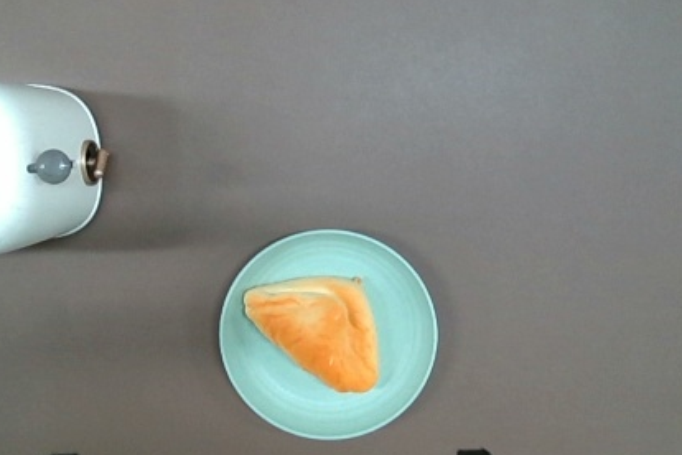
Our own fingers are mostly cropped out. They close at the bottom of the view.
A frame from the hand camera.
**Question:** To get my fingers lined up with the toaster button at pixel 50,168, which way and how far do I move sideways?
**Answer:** 17.8 centimeters left

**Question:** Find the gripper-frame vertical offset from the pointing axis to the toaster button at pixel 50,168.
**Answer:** 5.8 centimeters up

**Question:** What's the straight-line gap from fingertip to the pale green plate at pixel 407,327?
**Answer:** 44.7 centimeters

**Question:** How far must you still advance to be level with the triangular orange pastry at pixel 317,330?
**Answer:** 39.3 centimeters

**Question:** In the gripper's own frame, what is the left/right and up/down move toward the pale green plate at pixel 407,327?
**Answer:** 9.3 centimeters right / 9.3 centimeters down

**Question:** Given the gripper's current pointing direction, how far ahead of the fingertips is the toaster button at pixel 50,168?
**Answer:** 29.9 centimeters

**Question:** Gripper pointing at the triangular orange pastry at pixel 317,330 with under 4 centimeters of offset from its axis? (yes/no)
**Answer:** no

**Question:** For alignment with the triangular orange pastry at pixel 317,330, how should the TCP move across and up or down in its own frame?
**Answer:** 0.9 centimeters right / 8.6 centimeters down

